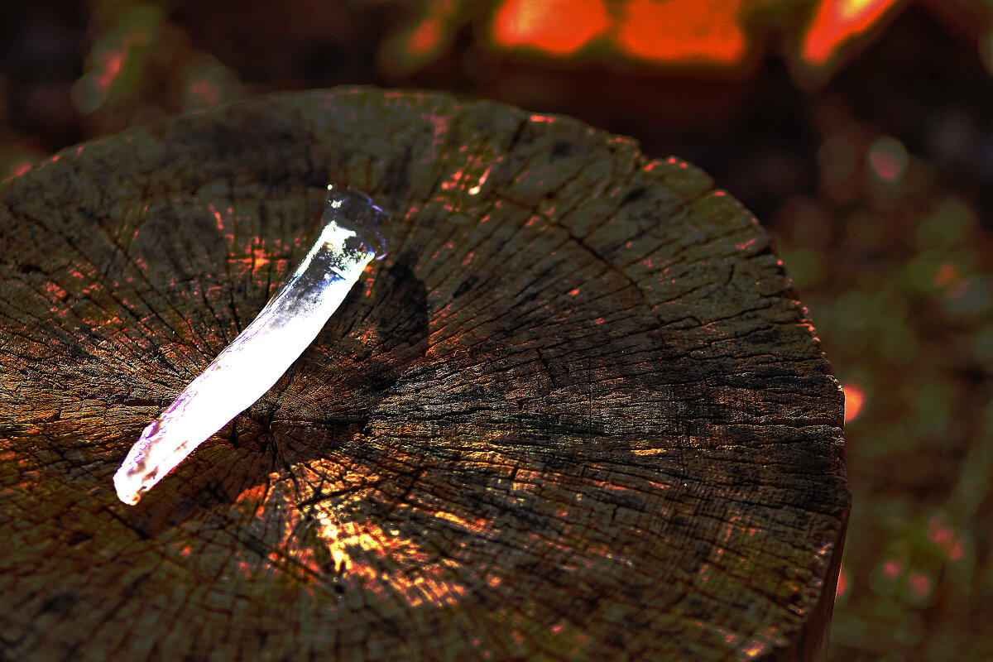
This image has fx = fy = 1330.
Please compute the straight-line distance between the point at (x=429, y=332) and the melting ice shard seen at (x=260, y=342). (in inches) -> 1.9
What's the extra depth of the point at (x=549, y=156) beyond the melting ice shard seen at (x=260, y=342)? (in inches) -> 3.0
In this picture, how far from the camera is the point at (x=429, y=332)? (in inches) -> 14.9
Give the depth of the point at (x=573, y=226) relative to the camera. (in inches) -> 16.2
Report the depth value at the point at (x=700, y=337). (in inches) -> 14.7
